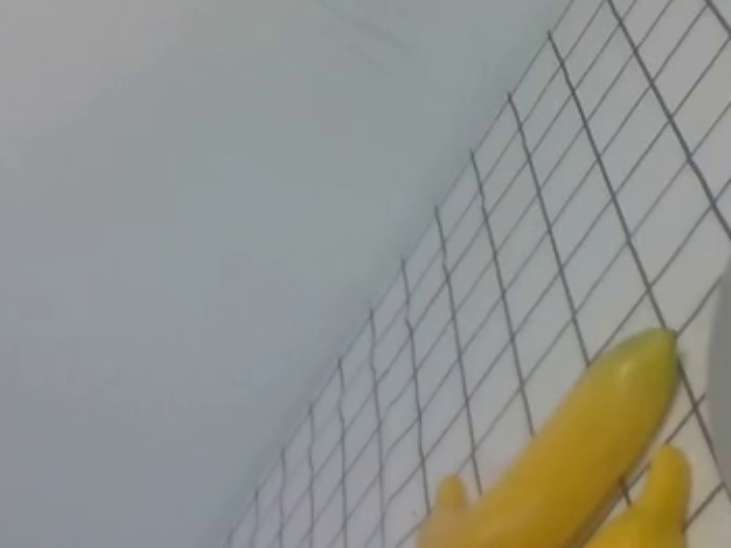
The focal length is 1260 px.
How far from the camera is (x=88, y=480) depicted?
3.231 feet

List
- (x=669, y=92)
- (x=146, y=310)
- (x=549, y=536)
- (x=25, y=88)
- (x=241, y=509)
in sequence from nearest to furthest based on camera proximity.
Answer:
(x=549, y=536), (x=669, y=92), (x=25, y=88), (x=146, y=310), (x=241, y=509)

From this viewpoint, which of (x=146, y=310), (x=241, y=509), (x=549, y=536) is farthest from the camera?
(x=241, y=509)

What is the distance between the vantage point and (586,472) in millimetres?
491

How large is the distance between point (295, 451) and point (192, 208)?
208 millimetres

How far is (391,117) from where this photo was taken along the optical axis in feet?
2.710

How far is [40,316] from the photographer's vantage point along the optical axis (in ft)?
2.959

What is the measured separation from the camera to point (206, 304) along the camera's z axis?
90.3 cm

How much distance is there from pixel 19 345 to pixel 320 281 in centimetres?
22.2

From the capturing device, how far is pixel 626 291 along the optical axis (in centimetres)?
56.8

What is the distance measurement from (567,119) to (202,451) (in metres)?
0.419

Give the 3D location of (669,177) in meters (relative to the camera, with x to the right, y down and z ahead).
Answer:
(0.139, -0.044, 0.573)

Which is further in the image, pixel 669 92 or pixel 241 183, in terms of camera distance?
pixel 241 183

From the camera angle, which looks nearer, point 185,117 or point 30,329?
point 185,117

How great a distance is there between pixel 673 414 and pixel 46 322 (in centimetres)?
54.1

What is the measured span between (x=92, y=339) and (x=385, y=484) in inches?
10.91

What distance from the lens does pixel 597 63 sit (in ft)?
2.308

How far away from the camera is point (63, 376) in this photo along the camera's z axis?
93.1cm

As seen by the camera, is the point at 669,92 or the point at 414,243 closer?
the point at 669,92

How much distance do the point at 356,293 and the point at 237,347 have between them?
98 millimetres

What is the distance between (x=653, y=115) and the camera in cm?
61.3

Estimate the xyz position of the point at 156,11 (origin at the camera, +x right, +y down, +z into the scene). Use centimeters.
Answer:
(-13.0, -16.4, 78.0)

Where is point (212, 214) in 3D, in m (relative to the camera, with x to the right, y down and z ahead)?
(-0.105, -0.041, 0.862)
